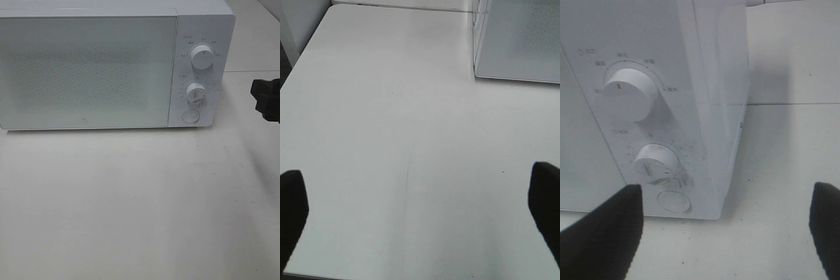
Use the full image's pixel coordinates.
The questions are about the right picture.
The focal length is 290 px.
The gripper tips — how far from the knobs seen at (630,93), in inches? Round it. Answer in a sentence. Measured at the fingertips, my distance to the knobs seen at (630,93) is 5 in.
